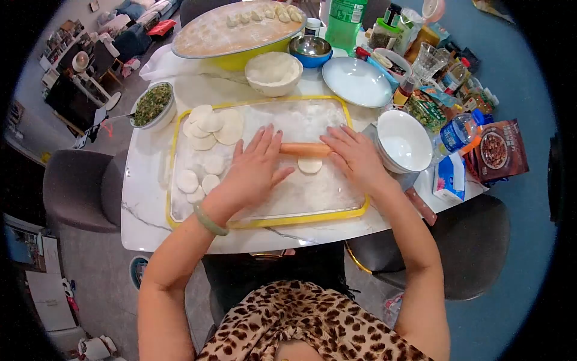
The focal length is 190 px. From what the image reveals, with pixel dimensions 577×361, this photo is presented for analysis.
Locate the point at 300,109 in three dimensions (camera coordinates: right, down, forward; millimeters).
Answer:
(47, -165, 411)

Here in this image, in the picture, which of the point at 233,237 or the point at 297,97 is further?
the point at 297,97

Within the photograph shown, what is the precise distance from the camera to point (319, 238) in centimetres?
35.0

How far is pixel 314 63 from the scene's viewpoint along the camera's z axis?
0.440m

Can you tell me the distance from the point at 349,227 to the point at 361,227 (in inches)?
1.09

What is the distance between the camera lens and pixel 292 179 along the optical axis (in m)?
0.359

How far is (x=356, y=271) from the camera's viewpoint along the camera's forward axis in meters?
1.009

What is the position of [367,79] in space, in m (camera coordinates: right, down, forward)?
(0.242, -0.279, 0.420)

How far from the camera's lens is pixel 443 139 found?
27.0 cm

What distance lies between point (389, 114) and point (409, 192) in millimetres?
184

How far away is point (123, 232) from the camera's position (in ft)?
1.140

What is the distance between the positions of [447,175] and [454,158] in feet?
0.159

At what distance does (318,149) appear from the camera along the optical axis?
35.2 cm

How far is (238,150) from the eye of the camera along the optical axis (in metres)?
0.348

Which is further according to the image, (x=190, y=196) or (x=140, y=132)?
(x=140, y=132)

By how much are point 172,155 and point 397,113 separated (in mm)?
525

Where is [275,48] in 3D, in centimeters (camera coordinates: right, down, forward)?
(-1.7, -37.0, 42.9)

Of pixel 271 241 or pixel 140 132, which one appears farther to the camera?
pixel 140 132

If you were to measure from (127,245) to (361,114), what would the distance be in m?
0.702

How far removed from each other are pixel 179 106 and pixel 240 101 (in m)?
0.187

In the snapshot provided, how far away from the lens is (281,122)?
0.398 meters
